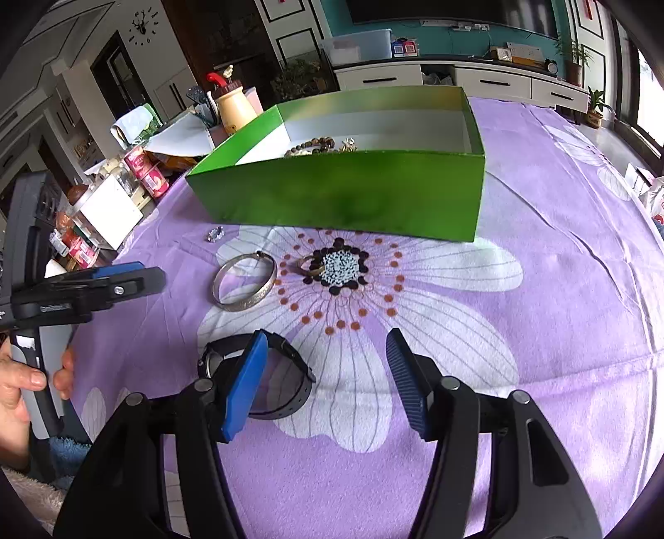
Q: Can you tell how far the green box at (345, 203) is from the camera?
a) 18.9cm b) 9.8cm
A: a) 18.9cm
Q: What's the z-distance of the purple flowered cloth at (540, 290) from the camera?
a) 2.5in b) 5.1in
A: b) 5.1in
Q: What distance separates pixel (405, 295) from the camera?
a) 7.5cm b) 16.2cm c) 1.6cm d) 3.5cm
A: b) 16.2cm
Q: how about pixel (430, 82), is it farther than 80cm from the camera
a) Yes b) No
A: a) Yes
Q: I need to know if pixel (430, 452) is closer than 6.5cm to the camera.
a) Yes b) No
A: b) No
